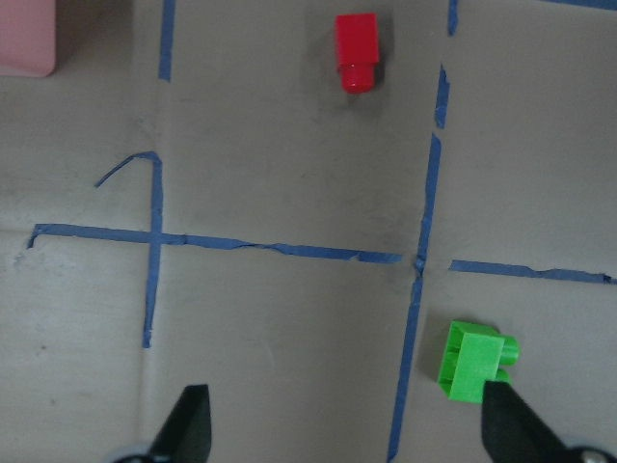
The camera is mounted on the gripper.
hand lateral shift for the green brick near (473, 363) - right 12.9 cm
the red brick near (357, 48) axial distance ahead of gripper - 21.0 cm
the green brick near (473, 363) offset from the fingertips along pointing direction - 22.1 cm
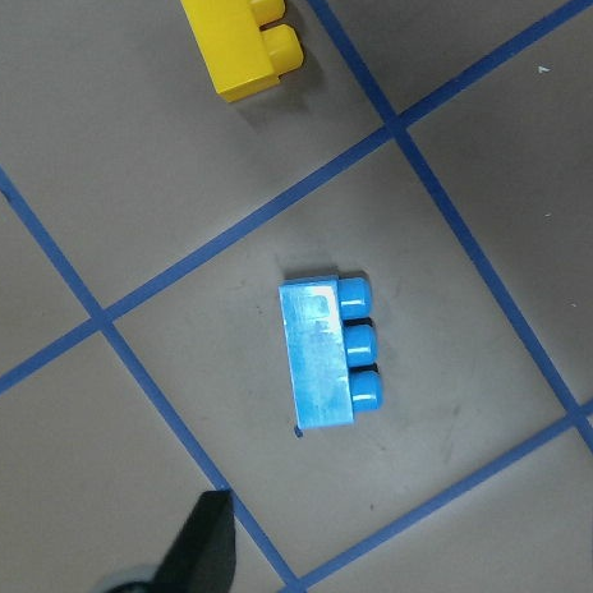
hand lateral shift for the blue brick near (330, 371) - left 4.1 cm
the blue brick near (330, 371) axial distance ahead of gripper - 21.9 cm
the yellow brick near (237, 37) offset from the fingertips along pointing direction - 21.4 cm
